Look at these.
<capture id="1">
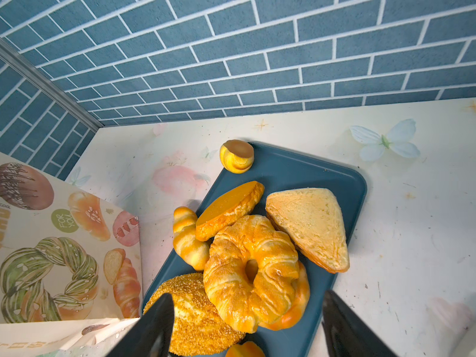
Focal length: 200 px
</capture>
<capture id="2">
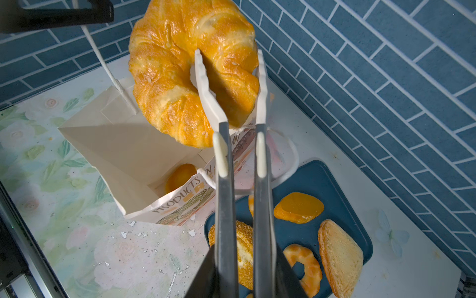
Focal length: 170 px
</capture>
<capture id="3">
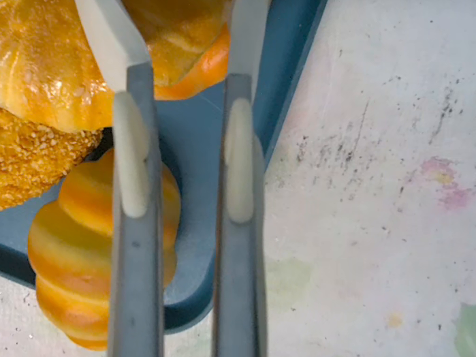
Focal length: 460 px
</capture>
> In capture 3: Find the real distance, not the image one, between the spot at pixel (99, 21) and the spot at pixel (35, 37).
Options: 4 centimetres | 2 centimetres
4 centimetres
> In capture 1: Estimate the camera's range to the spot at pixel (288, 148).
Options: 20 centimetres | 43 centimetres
43 centimetres
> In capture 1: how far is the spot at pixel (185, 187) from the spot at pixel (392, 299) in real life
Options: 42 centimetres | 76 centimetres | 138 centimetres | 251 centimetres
42 centimetres
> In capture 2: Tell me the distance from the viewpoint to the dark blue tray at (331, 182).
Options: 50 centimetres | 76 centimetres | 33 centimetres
50 centimetres
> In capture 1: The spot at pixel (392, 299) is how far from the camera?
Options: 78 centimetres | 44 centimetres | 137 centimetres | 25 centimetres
25 centimetres
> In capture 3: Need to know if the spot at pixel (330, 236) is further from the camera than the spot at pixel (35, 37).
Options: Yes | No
Yes
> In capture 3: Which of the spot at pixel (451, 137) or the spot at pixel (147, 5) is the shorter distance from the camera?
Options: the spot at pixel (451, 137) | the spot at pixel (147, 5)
the spot at pixel (147, 5)
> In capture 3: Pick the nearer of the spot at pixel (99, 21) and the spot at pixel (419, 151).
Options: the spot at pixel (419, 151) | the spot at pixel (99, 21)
the spot at pixel (99, 21)
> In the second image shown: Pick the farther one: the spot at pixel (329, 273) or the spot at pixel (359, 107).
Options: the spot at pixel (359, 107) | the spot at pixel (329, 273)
the spot at pixel (359, 107)
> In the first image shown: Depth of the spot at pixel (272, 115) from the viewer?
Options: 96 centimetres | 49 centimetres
49 centimetres
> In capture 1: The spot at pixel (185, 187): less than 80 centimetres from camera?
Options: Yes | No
Yes
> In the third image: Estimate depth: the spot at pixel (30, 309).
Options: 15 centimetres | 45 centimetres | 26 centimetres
26 centimetres
